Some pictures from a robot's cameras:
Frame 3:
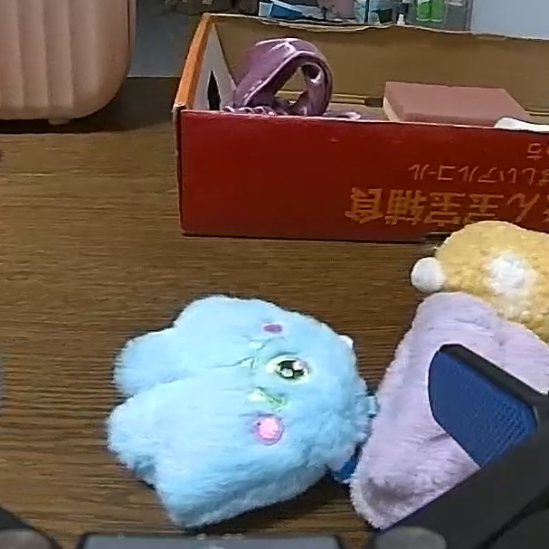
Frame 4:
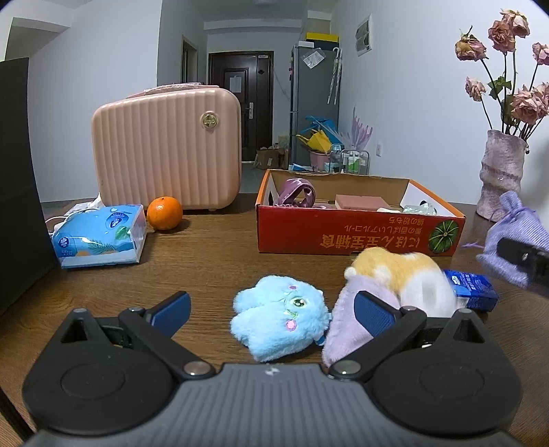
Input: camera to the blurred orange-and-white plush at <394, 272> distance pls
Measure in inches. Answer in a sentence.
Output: The distance between the lens and the blurred orange-and-white plush at <394, 272> is 9.3 inches.
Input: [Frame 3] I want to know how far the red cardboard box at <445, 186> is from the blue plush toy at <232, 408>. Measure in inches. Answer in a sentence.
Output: The Euclidean distance from the red cardboard box at <445, 186> to the blue plush toy at <232, 408> measures 7.4 inches.
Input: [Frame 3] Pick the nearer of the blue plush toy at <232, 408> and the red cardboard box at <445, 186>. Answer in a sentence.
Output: Between the blue plush toy at <232, 408> and the red cardboard box at <445, 186>, the lens is nearest to the blue plush toy.
